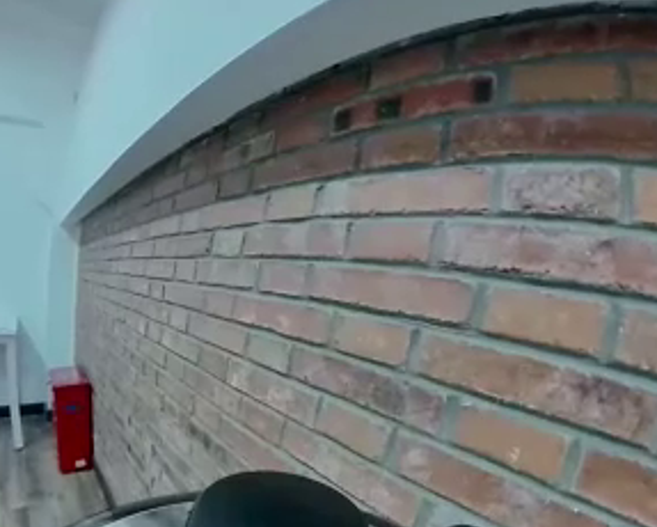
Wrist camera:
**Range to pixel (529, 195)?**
It's roughly 13 in from the lens.

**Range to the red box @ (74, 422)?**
It's roughly 54 in from the lens.

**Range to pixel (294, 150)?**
It's roughly 22 in from the lens.

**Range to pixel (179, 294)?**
It's roughly 31 in from the lens.

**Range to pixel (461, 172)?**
It's roughly 15 in from the lens.

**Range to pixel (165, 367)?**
It's roughly 32 in from the lens.

